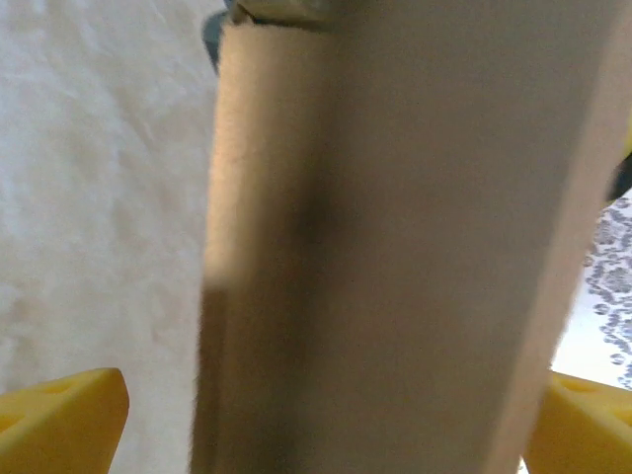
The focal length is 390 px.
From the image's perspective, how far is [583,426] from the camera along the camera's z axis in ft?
0.23

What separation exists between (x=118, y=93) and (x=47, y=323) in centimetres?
15.3

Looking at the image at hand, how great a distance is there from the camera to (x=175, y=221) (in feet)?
0.89

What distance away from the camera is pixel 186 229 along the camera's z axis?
279mm

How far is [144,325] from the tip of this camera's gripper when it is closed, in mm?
165

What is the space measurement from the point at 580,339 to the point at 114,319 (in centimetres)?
51.6

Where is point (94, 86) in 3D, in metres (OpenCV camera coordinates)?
(-0.135, -0.094, 0.234)

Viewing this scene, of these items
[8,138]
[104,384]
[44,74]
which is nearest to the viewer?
[104,384]

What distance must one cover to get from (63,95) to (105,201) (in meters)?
0.06

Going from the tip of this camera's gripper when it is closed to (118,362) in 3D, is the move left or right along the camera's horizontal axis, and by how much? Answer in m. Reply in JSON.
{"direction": "left", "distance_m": 0.104}

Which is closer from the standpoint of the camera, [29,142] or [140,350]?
[29,142]

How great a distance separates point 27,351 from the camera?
164mm

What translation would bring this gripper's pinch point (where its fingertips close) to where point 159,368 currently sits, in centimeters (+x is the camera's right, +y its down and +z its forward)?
(-9.2, 3.9, 13.2)

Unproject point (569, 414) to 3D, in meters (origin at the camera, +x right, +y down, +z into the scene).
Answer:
(0.048, 0.033, 0.073)

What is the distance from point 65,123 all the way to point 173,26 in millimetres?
171

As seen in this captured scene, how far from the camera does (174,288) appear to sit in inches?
9.99

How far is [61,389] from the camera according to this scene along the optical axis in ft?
0.26

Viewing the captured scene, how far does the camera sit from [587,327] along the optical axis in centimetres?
47.3

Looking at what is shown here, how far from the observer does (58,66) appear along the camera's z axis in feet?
0.70

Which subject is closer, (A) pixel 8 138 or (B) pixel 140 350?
(A) pixel 8 138

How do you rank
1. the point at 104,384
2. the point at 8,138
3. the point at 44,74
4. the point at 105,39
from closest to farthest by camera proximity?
the point at 104,384
the point at 8,138
the point at 44,74
the point at 105,39

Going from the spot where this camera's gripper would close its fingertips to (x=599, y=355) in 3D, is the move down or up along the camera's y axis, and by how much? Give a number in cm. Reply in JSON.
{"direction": "down", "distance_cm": 10.3}

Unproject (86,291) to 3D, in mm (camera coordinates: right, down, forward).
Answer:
(-117, 26, 196)

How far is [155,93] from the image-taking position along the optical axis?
0.29 metres

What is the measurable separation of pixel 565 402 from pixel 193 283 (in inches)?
9.36

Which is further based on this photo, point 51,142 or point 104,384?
point 51,142

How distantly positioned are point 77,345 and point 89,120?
0.419 ft
